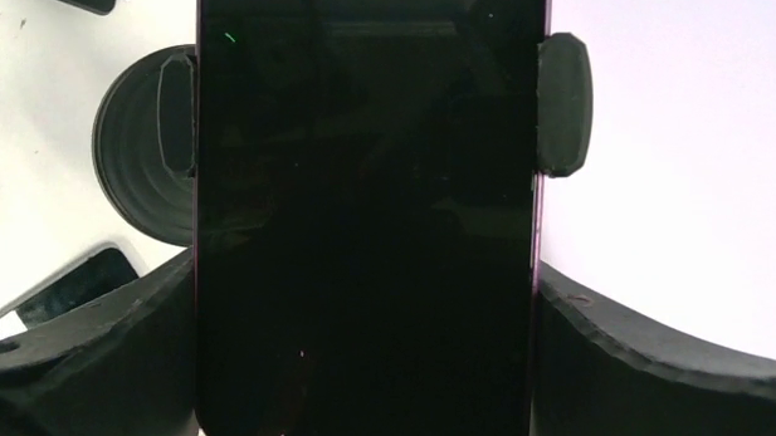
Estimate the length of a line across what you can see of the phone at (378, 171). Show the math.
Physical size ≈ 6.4 cm
Edge pixels: (195, 167), (538, 176)
Apparent size = √((538 - 195)² + (176 - 167)²) = 343 px
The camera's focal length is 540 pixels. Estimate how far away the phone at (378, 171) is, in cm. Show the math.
Depth = focal length × physical size / apparent size = 540 × 6.4 / 343 = 10.1 cm
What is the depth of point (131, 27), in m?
0.42
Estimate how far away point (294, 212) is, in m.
0.10
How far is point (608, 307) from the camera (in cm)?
9.4
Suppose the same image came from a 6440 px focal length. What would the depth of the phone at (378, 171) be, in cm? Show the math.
Depth = focal length × physical size / apparent size = 6440 × 6.4 / 343 = 120.2 cm
